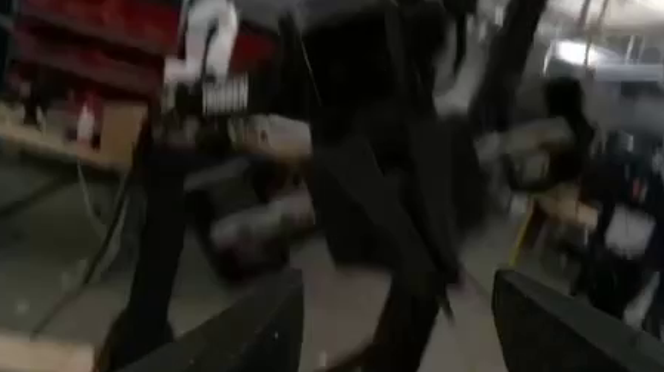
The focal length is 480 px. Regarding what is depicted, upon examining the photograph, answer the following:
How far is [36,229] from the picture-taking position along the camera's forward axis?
10.615 feet

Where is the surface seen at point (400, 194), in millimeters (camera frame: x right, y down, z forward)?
(27, 3, 190)

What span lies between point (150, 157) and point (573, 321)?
0.51 metres

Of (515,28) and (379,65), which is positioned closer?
(379,65)

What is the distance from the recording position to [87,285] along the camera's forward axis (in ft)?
8.99

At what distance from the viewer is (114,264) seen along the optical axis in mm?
3038

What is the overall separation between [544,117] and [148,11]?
183.90 inches

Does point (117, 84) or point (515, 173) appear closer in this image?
point (515, 173)

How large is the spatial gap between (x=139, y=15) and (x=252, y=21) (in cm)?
96.3

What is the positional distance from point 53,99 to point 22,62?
4.766 ft

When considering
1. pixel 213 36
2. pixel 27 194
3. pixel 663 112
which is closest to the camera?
pixel 213 36

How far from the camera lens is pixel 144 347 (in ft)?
1.99

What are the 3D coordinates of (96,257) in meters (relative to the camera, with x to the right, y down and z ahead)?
(-1.462, 0.451, 3.057)

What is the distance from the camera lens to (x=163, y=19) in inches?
170.74

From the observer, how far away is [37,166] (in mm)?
4422

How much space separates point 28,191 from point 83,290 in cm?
157.0

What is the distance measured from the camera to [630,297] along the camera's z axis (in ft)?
12.76

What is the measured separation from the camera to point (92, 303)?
101.34 inches

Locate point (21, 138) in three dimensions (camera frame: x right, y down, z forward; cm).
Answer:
(-160.0, -24.5, 258.3)

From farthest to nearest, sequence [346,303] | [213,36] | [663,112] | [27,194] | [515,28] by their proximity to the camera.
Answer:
[663,112] > [27,194] > [346,303] > [213,36] > [515,28]

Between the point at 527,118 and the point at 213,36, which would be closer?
the point at 527,118

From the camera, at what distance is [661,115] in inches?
167.12

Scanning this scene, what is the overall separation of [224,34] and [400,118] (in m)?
2.44
